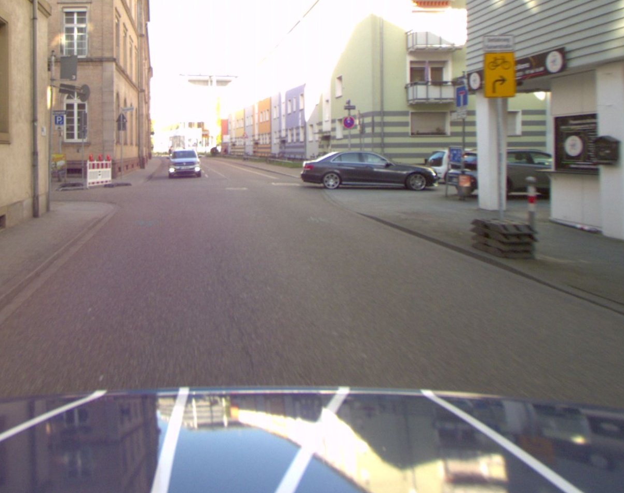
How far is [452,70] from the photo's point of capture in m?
26.7

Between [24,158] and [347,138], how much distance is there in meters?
23.7

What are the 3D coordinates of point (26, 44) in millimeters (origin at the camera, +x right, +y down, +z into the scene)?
(-5772, -4017, 8062)

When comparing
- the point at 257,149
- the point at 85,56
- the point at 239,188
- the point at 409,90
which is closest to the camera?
the point at 239,188

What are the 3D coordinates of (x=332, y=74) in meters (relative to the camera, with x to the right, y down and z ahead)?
(1.30, -11.55, 32.02)

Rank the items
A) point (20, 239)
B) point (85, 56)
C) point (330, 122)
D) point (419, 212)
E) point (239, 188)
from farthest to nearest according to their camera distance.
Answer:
point (330, 122), point (85, 56), point (239, 188), point (419, 212), point (20, 239)

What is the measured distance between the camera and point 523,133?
28.5 m

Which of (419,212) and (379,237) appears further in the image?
(419,212)

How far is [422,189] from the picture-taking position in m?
19.5

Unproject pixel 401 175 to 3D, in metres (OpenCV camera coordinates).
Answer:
(2.92, -2.59, 17.91)

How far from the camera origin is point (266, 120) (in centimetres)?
5635

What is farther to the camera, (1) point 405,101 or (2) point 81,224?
(1) point 405,101

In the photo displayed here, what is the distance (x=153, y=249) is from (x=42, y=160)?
14.9ft

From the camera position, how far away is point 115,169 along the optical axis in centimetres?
2136

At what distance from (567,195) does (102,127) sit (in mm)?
18486

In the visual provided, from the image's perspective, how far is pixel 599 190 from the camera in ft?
33.5

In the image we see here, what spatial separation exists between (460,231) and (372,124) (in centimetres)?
1289

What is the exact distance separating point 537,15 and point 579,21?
1.06 metres

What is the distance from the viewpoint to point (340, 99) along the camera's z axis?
3086 cm

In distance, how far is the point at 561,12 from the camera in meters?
9.45

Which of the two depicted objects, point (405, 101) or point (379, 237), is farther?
point (405, 101)

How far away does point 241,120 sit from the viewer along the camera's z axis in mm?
71456

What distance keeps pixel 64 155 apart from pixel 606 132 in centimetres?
1792
